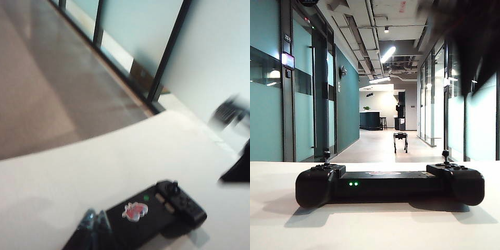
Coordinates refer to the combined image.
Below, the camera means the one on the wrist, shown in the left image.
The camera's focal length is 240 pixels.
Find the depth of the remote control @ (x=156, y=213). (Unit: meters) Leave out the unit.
0.436
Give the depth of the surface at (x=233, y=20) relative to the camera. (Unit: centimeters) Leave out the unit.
123.7
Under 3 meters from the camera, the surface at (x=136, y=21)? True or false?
True
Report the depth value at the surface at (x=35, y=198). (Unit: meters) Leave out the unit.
0.431
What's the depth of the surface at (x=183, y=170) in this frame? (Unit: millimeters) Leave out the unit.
582
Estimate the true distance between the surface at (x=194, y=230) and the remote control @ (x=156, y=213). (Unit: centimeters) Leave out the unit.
9.2
